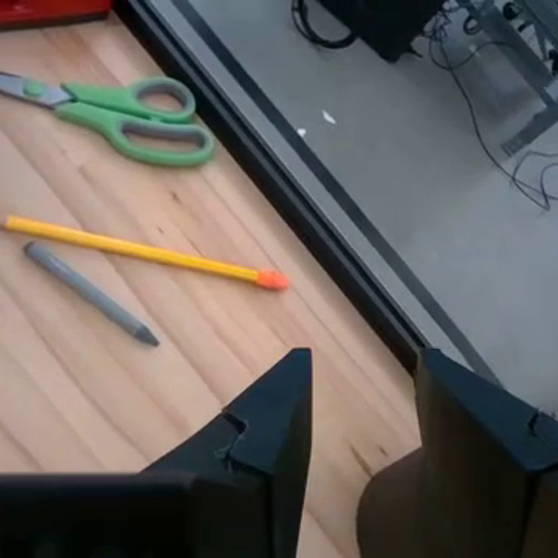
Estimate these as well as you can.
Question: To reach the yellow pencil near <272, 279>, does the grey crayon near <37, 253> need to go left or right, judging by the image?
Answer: right

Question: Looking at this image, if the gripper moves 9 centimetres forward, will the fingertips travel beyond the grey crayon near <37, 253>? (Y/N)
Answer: N

